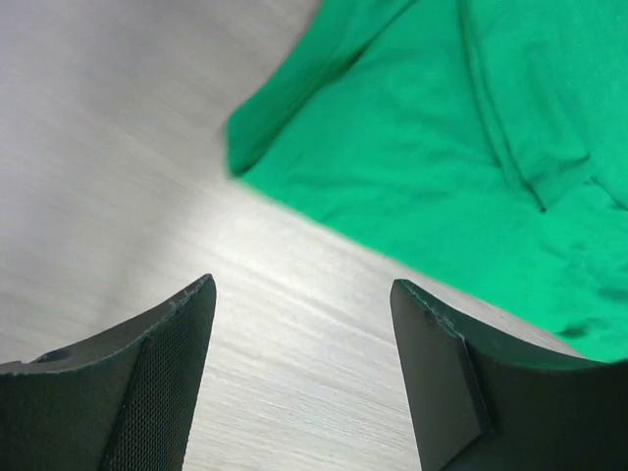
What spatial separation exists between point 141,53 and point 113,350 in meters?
0.18

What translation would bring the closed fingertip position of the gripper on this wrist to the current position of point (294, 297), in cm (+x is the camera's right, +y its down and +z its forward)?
(-1.2, 2.7, 14.0)

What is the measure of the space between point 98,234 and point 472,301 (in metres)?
0.29

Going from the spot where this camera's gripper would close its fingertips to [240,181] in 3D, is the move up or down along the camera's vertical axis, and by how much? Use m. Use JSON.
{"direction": "up", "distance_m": 0.054}

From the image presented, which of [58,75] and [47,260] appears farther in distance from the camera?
[47,260]

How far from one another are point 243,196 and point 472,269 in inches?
7.35

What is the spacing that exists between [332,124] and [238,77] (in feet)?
0.20

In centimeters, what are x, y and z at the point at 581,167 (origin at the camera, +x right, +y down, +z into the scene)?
(19.7, -5.2, 28.1)

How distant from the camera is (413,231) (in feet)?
0.92

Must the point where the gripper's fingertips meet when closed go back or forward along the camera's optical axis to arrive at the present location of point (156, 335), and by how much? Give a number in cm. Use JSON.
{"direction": "back", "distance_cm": 5.9}

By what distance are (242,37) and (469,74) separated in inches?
5.45

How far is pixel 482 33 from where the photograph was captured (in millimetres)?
229

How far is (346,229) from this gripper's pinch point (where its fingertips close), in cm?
12.5

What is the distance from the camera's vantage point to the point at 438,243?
0.944 feet

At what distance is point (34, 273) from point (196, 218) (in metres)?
0.11

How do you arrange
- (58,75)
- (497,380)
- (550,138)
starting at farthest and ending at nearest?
(550,138) → (58,75) → (497,380)

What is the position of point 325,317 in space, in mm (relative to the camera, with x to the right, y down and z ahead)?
(8, 63, 303)

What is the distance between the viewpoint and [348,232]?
0.27 metres

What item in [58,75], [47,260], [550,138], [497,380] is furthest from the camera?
[550,138]

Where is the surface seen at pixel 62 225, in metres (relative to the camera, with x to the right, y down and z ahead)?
(-0.156, -0.008, 0.236)

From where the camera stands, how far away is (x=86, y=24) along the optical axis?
0.19 m

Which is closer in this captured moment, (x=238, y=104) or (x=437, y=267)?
(x=238, y=104)

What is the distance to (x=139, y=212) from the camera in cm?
24.1

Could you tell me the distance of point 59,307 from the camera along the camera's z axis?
0.26 metres

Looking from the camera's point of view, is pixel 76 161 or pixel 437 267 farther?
pixel 437 267

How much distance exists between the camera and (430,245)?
0.943ft

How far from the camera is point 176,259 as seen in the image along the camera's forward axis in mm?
259
